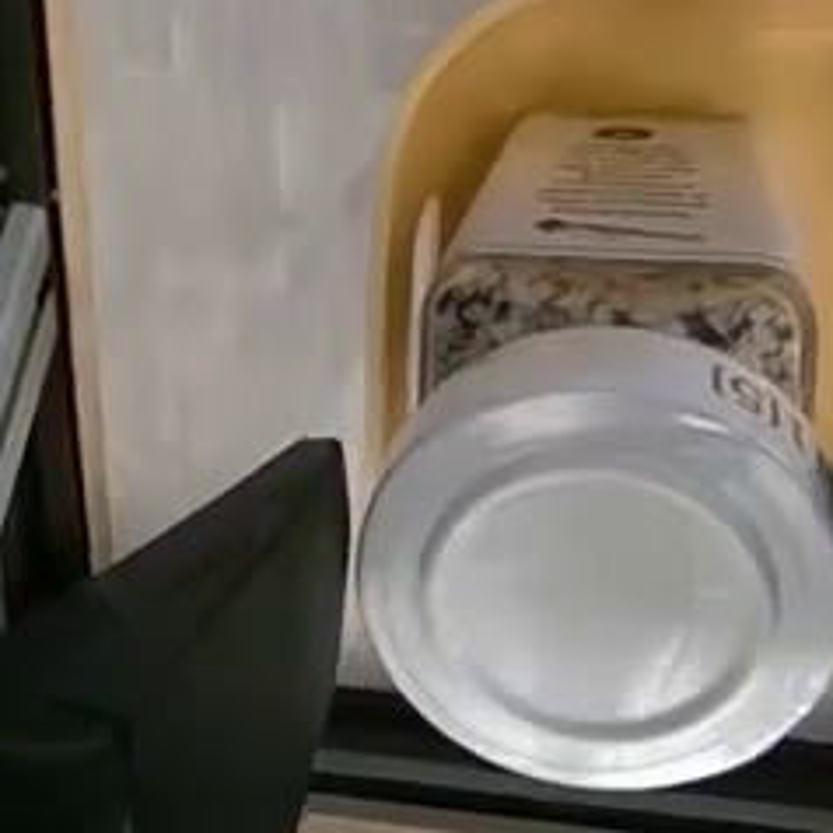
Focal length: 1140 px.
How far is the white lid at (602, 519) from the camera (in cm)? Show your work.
Physical span ≈ 4.5 cm
Edge pixels: (602, 330), (602, 785)
Span in pixels = 785 − 330 = 455 px
Distance = focal length × physical span / span in pixels = 1140 × 4.5 / 455 = 11.3 cm
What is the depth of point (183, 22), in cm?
20.4
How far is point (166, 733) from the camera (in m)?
0.063
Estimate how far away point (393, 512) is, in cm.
10.5
